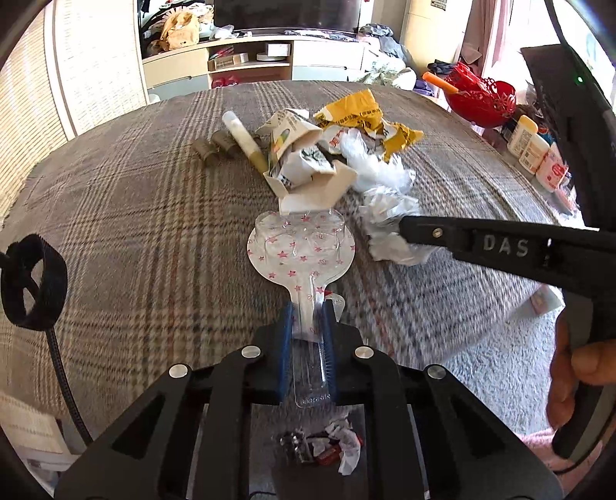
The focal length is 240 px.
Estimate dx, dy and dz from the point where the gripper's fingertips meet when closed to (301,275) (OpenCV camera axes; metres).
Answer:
(-0.004, -0.020, 0.002)

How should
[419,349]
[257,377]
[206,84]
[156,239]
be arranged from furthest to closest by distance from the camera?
[206,84] → [156,239] → [419,349] → [257,377]

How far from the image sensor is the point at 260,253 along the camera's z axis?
0.141 metres

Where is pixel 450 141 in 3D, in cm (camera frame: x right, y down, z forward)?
(22.3, -16.8, 29.9)

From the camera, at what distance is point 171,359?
0.103 metres

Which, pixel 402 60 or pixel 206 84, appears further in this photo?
pixel 402 60

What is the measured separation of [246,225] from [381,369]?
13.1 cm

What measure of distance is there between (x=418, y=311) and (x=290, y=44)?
1531 millimetres

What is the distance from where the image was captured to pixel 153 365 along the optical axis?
99mm

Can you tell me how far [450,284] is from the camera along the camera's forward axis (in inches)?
5.72

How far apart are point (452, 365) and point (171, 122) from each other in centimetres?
42.4

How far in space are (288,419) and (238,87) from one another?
19.77 inches

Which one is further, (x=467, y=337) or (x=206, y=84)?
(x=206, y=84)

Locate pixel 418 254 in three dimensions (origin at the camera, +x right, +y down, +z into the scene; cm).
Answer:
(6.8, 0.4, 13.7)

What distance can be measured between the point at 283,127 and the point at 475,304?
0.189 metres

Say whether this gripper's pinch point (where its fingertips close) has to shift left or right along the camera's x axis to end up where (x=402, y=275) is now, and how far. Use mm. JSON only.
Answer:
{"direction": "right", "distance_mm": 61}

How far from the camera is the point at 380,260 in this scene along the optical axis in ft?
0.502

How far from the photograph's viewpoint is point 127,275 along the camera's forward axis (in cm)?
12.9

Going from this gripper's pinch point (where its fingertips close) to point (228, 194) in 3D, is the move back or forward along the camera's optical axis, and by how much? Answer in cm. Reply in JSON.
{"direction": "forward", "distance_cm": 4.8}

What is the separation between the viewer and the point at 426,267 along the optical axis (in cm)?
15.2

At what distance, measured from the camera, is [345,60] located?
1.139m

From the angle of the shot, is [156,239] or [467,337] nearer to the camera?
[467,337]

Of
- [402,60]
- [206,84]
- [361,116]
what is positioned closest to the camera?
[361,116]

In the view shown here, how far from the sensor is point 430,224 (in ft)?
0.366

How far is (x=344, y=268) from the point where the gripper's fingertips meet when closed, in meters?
0.032

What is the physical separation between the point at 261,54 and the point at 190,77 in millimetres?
462

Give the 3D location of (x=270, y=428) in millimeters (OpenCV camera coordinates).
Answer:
(-19, 89, 91)
